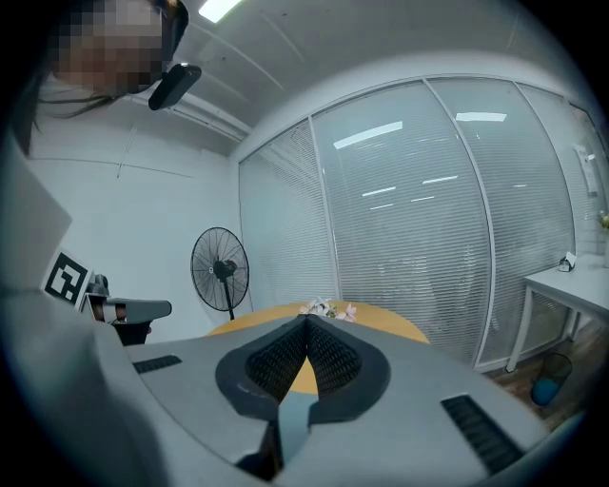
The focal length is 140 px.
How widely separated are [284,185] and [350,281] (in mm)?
1028

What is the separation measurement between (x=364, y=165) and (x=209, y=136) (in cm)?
214.7

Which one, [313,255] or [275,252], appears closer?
[313,255]

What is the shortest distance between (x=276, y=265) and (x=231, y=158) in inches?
66.77

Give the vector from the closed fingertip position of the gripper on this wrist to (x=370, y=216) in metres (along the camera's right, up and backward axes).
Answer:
(0.447, 0.239, -0.819)

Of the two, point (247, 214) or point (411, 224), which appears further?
point (247, 214)

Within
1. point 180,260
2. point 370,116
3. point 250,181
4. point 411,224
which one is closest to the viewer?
point 411,224

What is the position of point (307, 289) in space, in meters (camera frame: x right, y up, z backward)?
(0.012, -0.391, -1.178)

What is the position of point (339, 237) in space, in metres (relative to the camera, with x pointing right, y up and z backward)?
(0.243, 0.046, -1.042)

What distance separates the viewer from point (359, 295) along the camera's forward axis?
0.972 m

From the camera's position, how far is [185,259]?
3.953 ft

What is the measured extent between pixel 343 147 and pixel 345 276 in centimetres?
100.3

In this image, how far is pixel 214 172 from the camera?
5.214 ft

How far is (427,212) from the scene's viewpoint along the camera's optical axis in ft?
2.410

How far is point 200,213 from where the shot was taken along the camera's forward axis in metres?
1.401

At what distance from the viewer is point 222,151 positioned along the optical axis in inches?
66.79

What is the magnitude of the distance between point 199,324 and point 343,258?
1.580 m

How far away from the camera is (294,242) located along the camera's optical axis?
48.72 inches

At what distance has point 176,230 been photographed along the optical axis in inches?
46.06

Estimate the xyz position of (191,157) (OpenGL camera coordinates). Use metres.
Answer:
(-1.424, 1.072, -1.338)

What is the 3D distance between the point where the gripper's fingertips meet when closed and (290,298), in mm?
1256

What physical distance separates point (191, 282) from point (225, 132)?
1.853m

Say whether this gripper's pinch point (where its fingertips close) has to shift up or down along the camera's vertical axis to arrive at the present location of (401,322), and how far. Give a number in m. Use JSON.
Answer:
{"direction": "down", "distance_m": 0.312}

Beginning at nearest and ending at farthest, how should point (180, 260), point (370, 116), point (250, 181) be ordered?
point (370, 116), point (180, 260), point (250, 181)

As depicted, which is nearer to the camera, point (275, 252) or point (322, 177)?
point (322, 177)

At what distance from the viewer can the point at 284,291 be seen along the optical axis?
130.3 centimetres

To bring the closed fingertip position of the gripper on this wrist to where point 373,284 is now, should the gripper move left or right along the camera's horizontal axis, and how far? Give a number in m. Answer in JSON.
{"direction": "right", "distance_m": 0.473}
